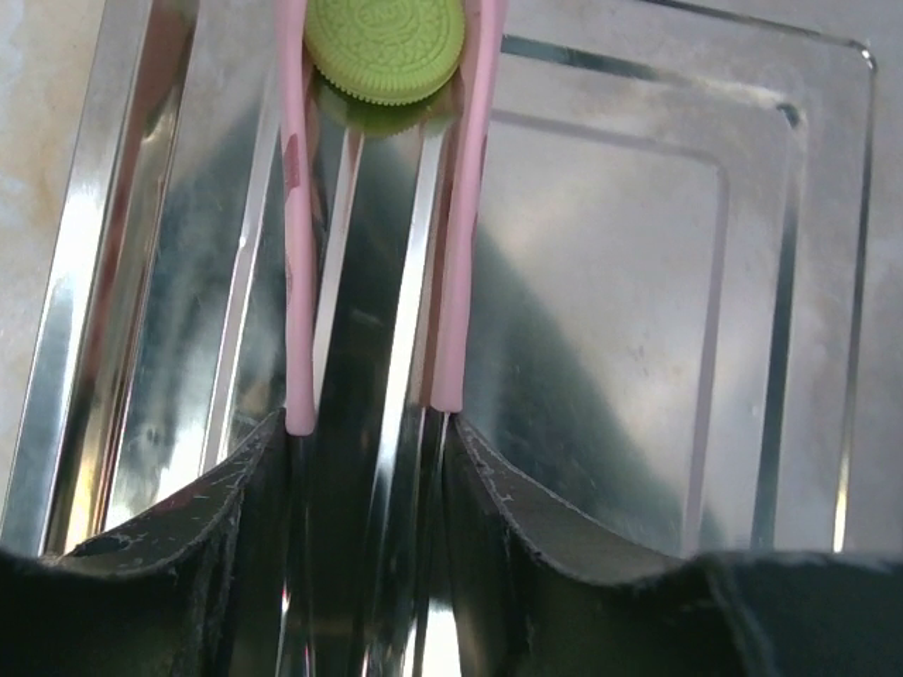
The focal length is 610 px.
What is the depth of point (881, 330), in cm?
17.4
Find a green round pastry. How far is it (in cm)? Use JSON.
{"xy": [384, 43], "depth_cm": 15.7}
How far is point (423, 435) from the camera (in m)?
0.16
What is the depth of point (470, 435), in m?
0.13
